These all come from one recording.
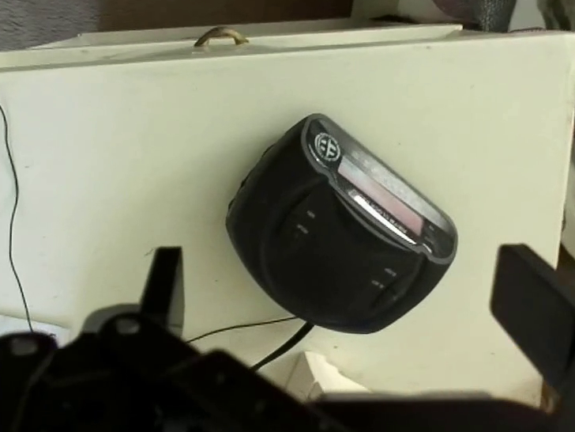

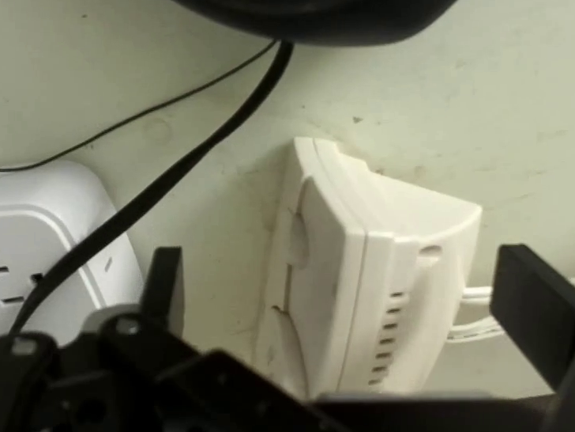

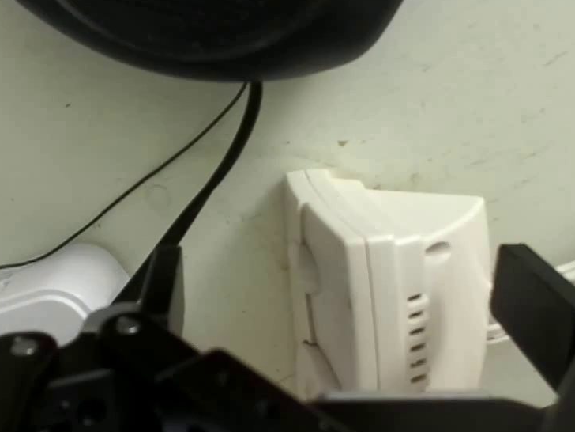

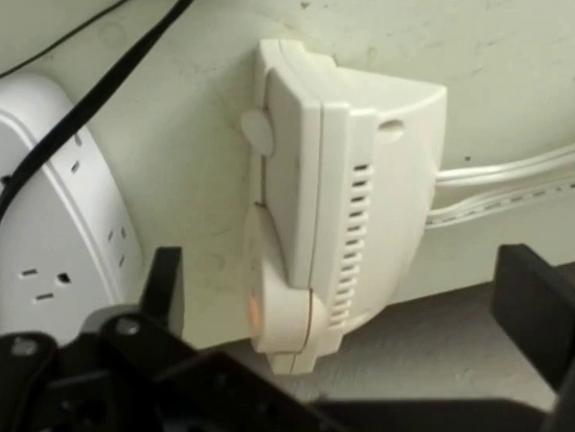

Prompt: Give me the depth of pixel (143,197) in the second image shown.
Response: 0.184 m

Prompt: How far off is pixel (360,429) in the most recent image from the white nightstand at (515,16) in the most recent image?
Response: 0.175 m

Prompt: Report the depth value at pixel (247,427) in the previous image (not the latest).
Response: 0.083 m

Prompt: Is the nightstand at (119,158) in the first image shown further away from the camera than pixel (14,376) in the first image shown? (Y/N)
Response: Y

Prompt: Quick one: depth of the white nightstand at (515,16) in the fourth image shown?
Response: 0.213 m

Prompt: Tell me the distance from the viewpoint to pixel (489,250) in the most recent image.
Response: 0.269 m

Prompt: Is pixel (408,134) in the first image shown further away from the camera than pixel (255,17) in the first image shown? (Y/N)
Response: N

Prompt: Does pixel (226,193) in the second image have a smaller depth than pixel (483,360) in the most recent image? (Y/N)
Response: Y

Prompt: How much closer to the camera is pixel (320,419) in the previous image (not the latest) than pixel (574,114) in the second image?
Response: 0.128 m

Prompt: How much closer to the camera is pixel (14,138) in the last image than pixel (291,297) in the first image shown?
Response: 0.169 m

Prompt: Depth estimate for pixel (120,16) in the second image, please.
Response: 0.191 m

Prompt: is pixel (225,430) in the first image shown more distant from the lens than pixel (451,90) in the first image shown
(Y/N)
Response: N

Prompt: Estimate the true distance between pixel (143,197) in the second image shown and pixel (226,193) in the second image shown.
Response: 0.047 m

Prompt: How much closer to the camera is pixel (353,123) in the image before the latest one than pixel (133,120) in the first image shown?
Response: 0.146 m

